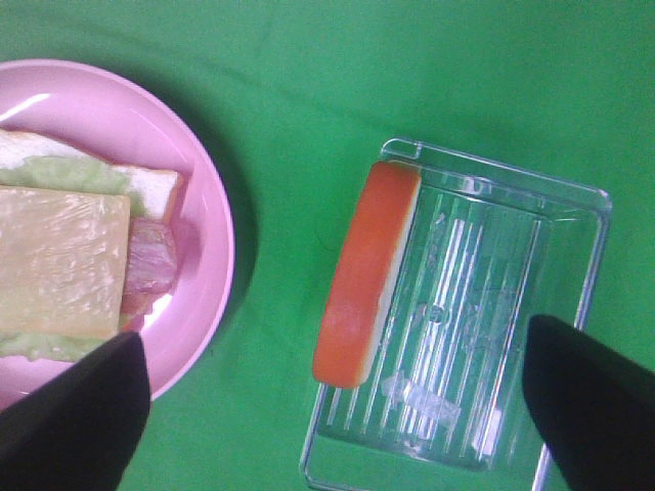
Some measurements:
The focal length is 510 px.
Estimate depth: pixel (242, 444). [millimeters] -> Estimated at 327 mm.
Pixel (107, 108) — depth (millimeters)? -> I'd estimate 307 mm.
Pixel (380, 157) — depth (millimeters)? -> The camera is 286 mm from pixel (380, 157).
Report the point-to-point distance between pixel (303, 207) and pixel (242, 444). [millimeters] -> Around 156 mm, point to point.
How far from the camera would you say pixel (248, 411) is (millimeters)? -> About 326 mm.
